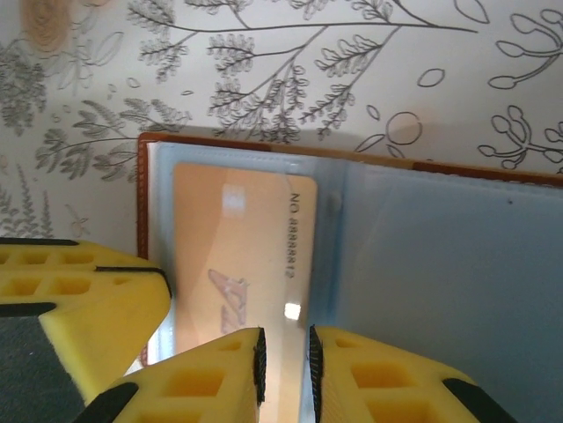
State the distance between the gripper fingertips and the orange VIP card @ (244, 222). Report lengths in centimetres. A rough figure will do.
4
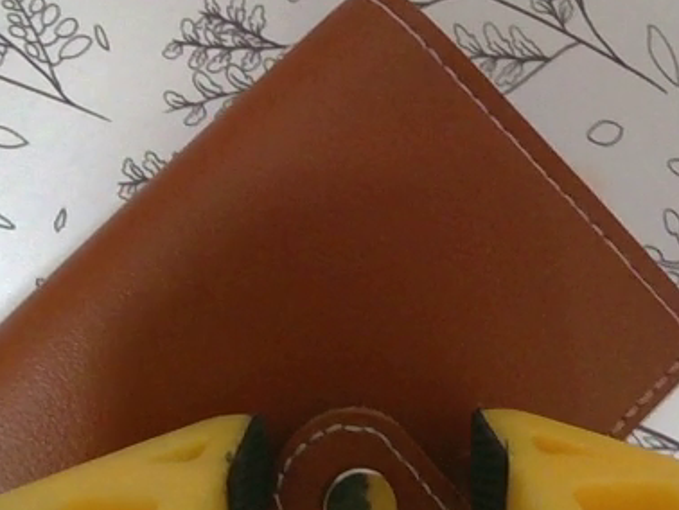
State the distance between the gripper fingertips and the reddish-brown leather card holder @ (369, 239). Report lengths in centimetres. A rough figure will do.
3
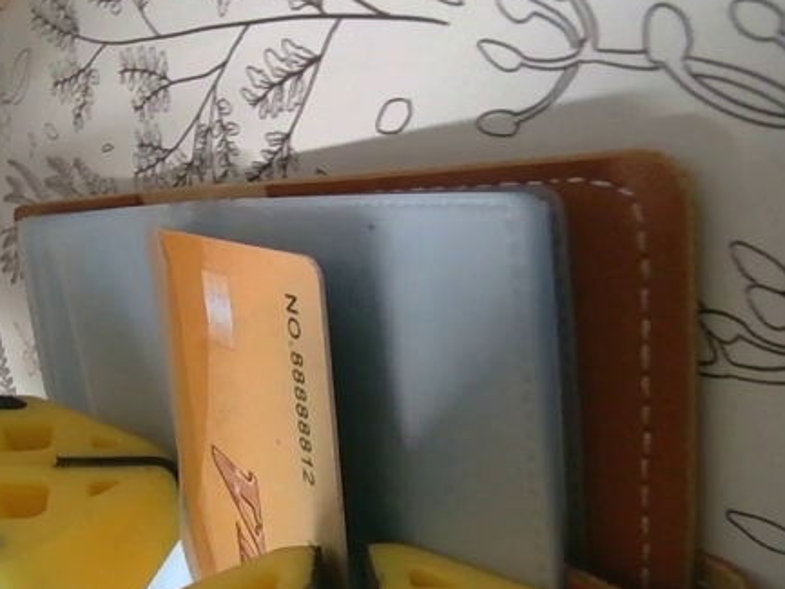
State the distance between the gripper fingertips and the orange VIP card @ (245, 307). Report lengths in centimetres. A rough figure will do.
4
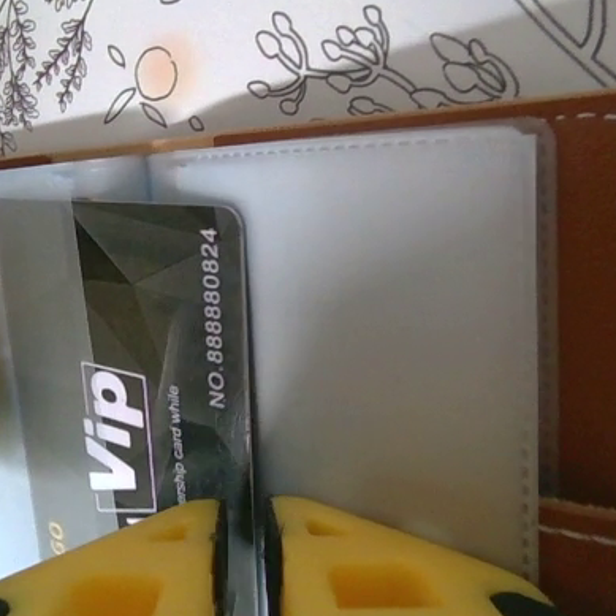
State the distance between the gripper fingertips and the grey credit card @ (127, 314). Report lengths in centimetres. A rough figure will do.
4
